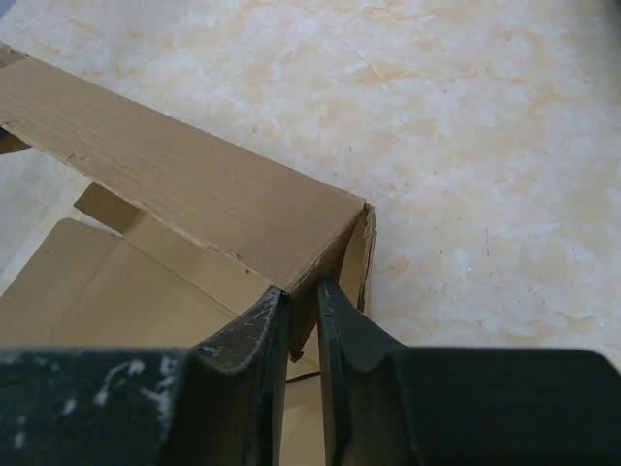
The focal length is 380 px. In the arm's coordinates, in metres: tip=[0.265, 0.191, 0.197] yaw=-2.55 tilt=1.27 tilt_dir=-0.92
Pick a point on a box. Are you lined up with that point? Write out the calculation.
Box: pixel (212, 223)
Going straight down, the gripper lands at: (300, 287)
Error right in the picture ≈ -0.031 m
Error up in the picture ≈ 0.022 m
Picture right, in the arm's axes = (cos(yaw), sin(yaw)) = (cos(-2.55), sin(-2.55)) = (-0.830, -0.558)
Picture up, in the arm's axes = (-sin(yaw), cos(yaw)) = (0.558, -0.830)
Move = error right * picture right + error up * picture up = -0.031 * (-0.830, -0.558) + 0.022 * (0.558, -0.830) = (0.038, -0.001) m
New position = tip + move = (0.265, 0.191) + (0.038, -0.001) = (0.303, 0.190) m
Distance to move = sqrt(0.038^2 + (-0.001)^2) = 0.038 m
Lined up (within 0.02 m)? 0.038 >= 0.02, so no
